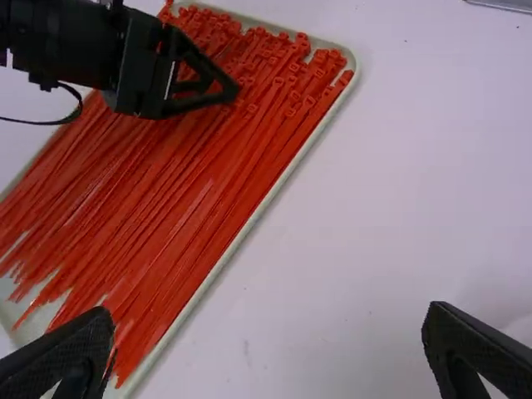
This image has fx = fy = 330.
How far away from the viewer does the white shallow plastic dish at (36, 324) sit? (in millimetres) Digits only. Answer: 283
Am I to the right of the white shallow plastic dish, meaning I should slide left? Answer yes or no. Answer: Yes
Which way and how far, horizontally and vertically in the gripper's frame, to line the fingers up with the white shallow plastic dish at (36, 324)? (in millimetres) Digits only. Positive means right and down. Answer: -204, 146
